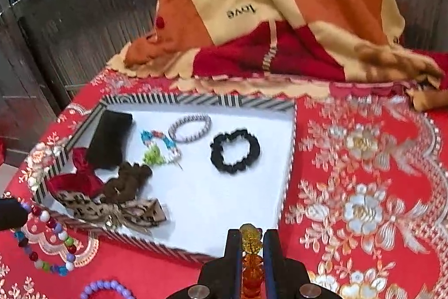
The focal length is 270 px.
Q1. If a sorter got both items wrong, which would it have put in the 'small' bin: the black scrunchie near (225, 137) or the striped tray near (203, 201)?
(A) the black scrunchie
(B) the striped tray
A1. B

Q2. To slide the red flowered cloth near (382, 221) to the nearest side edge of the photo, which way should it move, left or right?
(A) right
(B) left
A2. A

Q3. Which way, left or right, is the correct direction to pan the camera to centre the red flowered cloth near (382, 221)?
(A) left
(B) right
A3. B

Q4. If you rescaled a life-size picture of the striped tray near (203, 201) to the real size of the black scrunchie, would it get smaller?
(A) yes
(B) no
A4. A

